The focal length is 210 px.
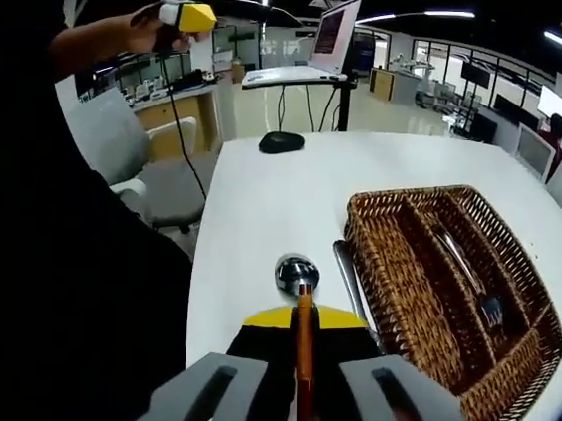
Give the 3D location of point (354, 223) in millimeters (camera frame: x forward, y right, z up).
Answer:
(224, 81, -14)

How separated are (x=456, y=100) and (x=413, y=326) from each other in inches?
241.57

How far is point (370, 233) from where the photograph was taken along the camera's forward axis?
0.844 ft

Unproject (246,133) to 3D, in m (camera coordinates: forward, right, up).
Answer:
(2.693, -0.479, 1.034)

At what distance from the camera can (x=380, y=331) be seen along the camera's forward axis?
0.539 ft

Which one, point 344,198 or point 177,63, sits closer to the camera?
point 344,198

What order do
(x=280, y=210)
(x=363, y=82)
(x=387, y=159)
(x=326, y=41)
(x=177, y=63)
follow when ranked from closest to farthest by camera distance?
1. (x=280, y=210)
2. (x=387, y=159)
3. (x=326, y=41)
4. (x=177, y=63)
5. (x=363, y=82)

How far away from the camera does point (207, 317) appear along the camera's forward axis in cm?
19.7

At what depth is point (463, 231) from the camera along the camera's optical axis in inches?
8.28

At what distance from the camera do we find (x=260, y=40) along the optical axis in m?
4.757

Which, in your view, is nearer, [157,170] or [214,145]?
[157,170]

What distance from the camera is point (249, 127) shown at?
2853 millimetres

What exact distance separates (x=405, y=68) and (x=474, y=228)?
5.909 m

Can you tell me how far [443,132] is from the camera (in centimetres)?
287.2

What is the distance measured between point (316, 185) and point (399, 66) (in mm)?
5924

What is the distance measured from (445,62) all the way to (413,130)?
352.1 cm

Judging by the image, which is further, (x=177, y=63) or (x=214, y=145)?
(x=177, y=63)

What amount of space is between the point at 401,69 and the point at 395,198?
19.372 ft

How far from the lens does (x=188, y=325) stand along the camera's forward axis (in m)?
0.189

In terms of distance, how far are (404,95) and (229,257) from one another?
211.66 inches

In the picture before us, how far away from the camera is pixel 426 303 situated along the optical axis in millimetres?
174

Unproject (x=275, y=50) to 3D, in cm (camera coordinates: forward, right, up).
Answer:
(502.7, -30.3, 486.2)

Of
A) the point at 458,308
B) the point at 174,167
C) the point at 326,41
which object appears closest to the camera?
the point at 458,308
